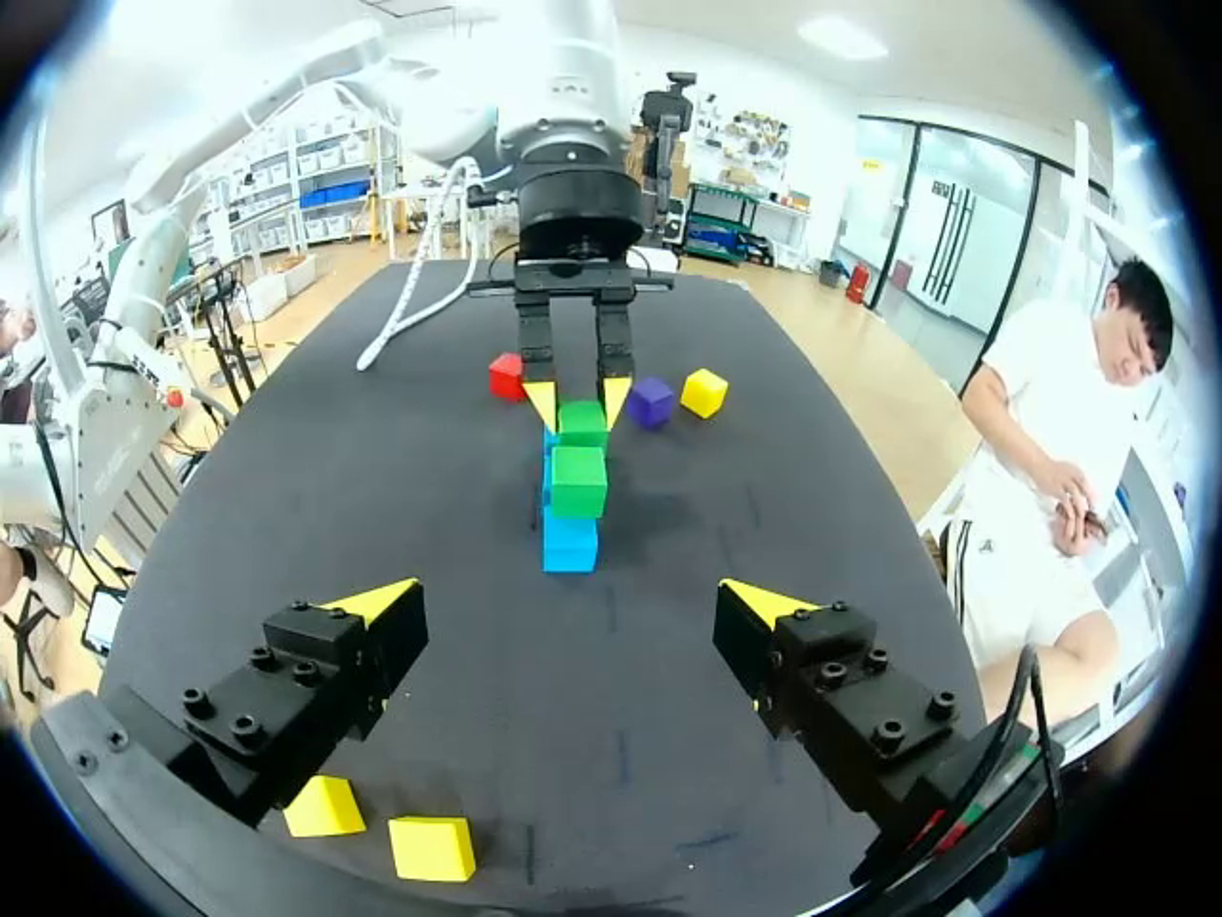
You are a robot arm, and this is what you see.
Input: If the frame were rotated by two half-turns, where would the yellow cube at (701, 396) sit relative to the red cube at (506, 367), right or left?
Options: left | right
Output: right
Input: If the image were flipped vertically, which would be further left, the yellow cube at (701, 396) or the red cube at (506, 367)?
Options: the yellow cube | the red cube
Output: the red cube
